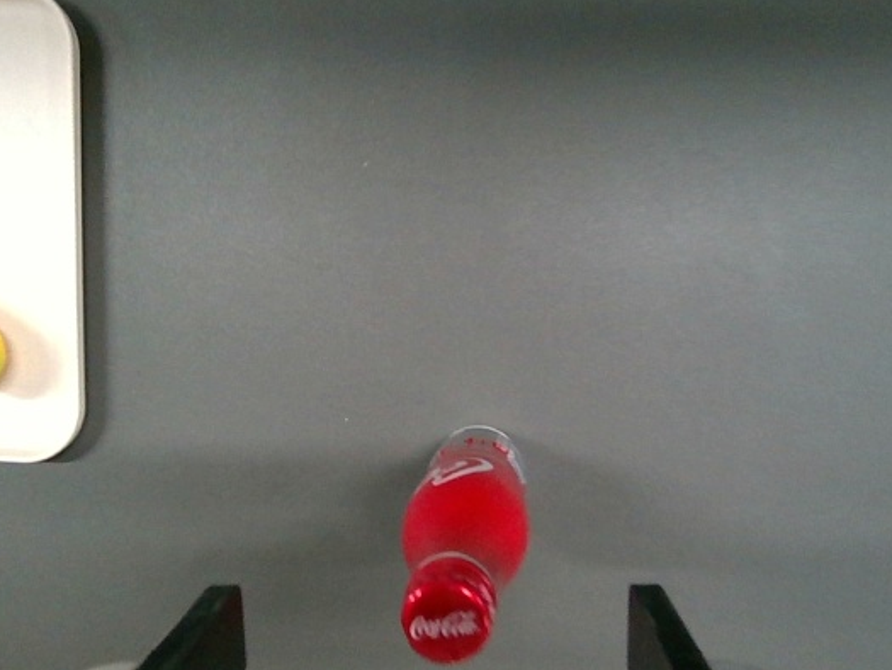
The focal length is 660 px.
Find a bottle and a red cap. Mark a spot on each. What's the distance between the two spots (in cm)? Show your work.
Bottle: pixel (464, 524), depth: about 23.5 cm
Red cap: pixel (449, 609), depth: about 19.0 cm
Gap in the image plane: about 1.5 cm
Depth gap = 23.5 - 19.0 = 4.5 cm
Distance = sqrt(gap in the image plane^2 + depth gap^2) = sqrt(1.5^2 + 4.5^2) = 4.7 cm
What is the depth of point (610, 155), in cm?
35.4
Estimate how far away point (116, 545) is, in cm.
38.5
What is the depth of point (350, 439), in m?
0.373
